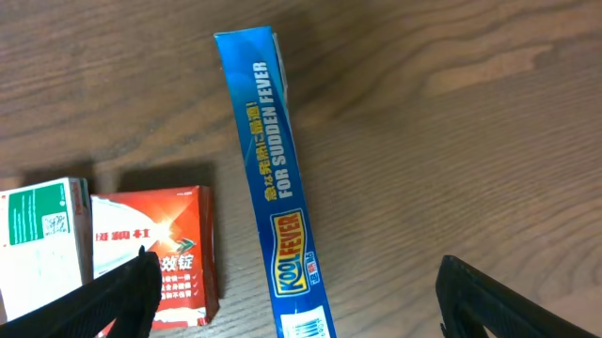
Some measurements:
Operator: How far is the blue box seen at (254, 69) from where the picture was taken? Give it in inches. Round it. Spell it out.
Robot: five inches
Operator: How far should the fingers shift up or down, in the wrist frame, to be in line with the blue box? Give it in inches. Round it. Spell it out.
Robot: up by two inches
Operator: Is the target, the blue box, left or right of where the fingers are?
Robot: left
